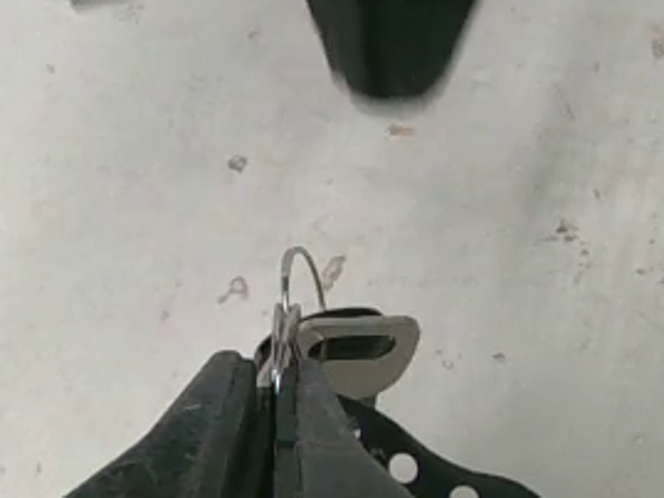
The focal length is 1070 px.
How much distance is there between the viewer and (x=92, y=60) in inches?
12.34

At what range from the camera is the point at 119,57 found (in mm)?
310

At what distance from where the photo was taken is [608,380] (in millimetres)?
220

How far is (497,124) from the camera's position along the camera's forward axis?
10.26 inches

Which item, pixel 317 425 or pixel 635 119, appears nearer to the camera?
pixel 317 425

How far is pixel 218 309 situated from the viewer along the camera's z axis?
256mm

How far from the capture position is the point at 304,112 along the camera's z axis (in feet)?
0.92

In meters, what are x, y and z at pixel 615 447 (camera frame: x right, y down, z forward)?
(0.056, 0.039, 0.213)

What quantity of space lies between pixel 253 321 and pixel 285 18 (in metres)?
0.09

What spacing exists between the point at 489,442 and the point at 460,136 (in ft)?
0.26

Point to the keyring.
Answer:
(304,274)

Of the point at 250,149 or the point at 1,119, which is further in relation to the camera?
the point at 1,119

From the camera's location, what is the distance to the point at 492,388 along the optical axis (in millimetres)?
226

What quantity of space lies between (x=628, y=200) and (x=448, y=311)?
0.155ft

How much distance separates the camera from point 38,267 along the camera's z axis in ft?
0.92

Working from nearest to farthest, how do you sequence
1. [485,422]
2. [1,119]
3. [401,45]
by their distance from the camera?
[401,45] → [485,422] → [1,119]

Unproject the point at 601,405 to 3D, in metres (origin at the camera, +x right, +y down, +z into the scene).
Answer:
(0.055, 0.032, 0.218)

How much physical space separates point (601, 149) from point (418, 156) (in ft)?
0.14
